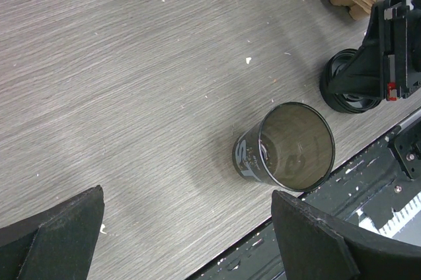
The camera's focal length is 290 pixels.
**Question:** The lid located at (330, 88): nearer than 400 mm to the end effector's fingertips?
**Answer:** Yes

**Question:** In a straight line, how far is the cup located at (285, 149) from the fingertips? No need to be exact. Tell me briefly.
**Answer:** My estimate: 231 mm.

